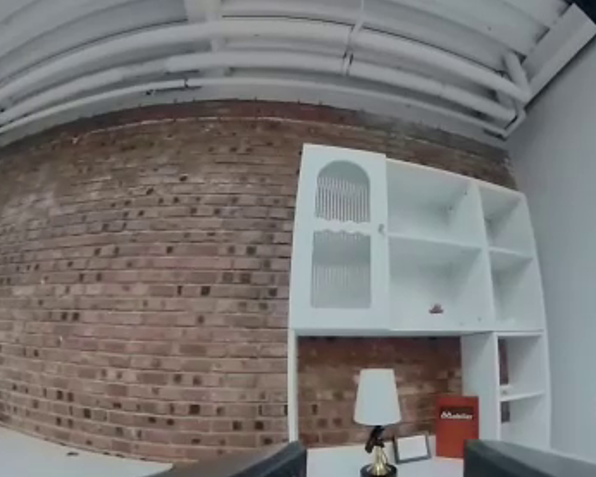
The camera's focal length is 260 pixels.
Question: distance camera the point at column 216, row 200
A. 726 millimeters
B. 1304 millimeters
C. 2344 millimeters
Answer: B. 1304 millimeters

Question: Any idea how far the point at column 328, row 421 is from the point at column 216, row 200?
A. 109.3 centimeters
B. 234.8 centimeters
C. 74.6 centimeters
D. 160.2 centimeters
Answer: A. 109.3 centimeters

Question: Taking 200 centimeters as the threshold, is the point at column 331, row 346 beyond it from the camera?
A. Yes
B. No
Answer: B. No

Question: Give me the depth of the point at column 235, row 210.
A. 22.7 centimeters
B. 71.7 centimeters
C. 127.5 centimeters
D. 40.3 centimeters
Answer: C. 127.5 centimeters

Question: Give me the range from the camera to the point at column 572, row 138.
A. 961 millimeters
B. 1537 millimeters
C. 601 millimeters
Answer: A. 961 millimeters

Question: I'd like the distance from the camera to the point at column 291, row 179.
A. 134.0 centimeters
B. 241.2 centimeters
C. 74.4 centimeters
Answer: A. 134.0 centimeters

